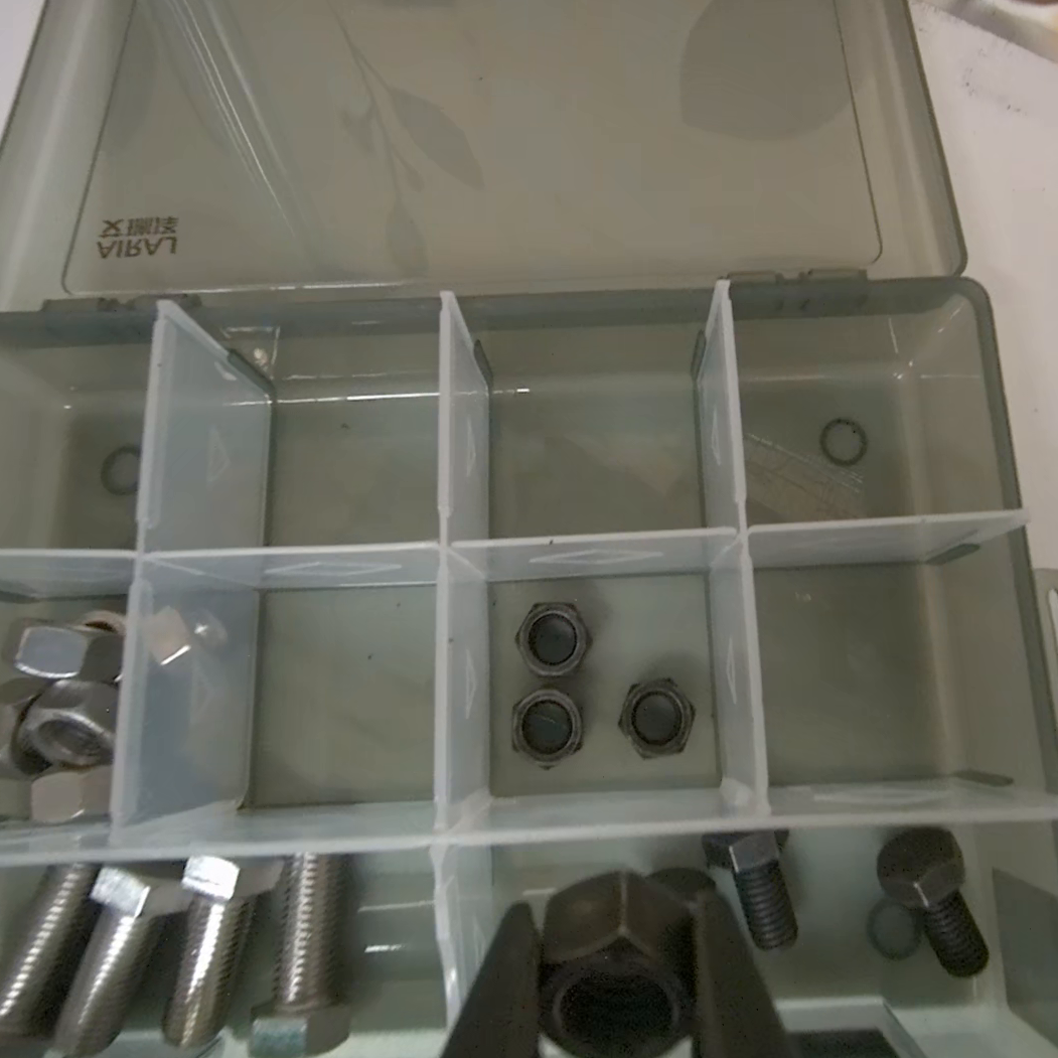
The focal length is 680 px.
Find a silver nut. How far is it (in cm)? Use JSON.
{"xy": [656, 714], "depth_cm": 20.3}
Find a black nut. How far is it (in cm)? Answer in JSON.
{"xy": [616, 940], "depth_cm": 8.3}
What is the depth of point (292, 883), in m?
0.188
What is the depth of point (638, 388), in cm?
22.4
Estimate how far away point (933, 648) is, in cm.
21.2
